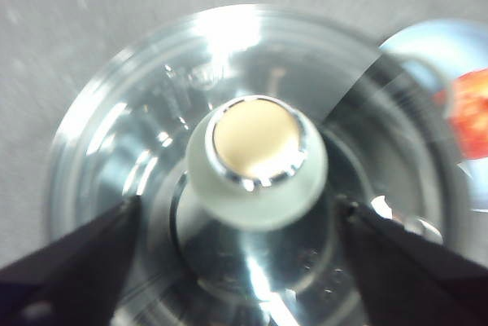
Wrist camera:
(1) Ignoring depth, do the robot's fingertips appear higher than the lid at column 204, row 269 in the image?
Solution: yes
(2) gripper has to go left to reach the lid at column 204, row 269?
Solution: yes
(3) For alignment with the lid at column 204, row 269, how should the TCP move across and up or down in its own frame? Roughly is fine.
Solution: 1 inch left, 5 inches down
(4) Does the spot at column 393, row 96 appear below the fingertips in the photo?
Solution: no
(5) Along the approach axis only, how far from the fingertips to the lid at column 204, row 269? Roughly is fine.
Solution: 5 inches
